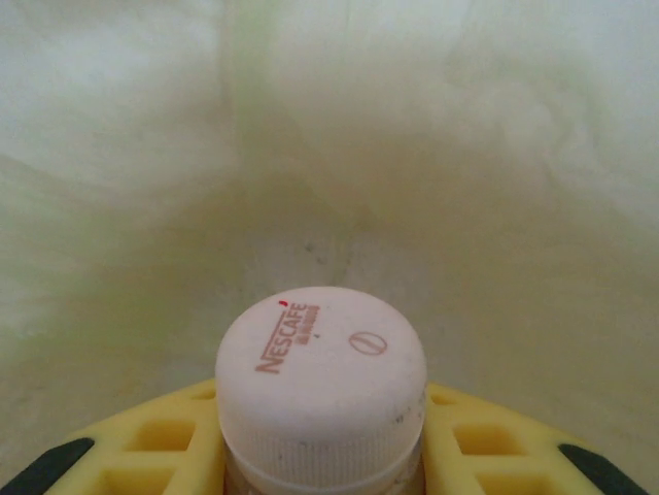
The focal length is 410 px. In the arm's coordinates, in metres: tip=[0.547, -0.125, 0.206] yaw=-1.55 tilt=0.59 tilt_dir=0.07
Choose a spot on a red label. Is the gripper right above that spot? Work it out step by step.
Red label: at (293, 329)
Spot straight below the gripper: (326, 398)
Gap right in the image ~ -0.005 m
Gap up in the image ~ 0.017 m
Image right, in the arm's axes = (cos(yaw), sin(yaw)) = (cos(-1.55), sin(-1.55)) = (0.021, -1.000)
Image up, in the arm's axes = (-sin(yaw), cos(yaw)) = (1.000, 0.021)
Move = gap right * image right + gap up * image up = -0.005 * (0.021, -1.000) + 0.017 * (1.000, 0.021) = (0.017, 0.005) m
Target = tip + move = (0.547, -0.125) + (0.017, 0.005) = (0.564, -0.120) m
Distance to move = sqrt(0.017**2 + 0.005**2) = 0.018 m
Lined up (within 0.02 m)? 0.018 < 0.02, so yes
